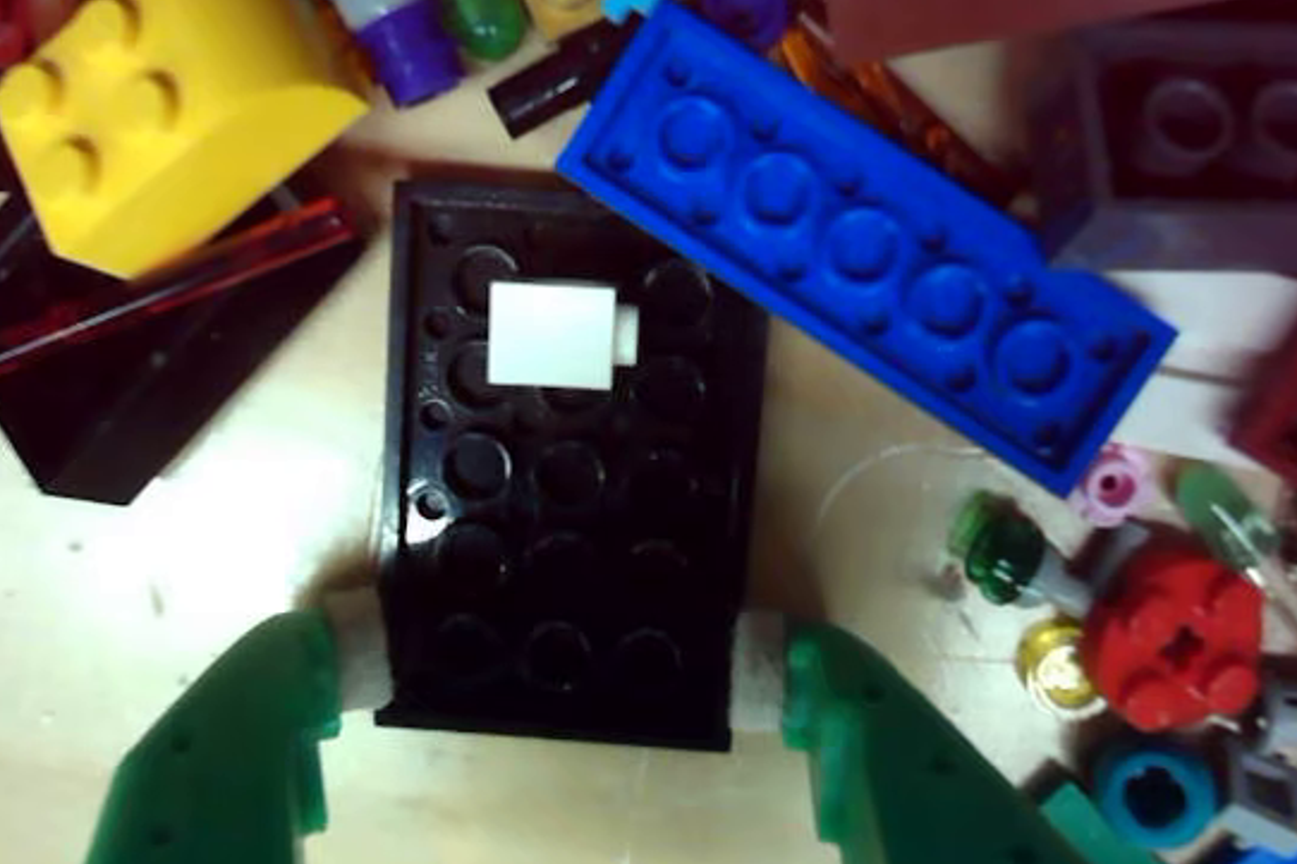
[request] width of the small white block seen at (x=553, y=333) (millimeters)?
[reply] 15 millimeters
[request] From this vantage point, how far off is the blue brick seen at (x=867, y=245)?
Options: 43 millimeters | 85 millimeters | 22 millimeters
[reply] 85 millimeters
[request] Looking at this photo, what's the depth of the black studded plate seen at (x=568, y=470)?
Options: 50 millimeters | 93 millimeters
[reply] 93 millimeters
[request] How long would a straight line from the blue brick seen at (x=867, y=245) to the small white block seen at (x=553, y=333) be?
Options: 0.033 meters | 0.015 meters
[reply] 0.033 meters
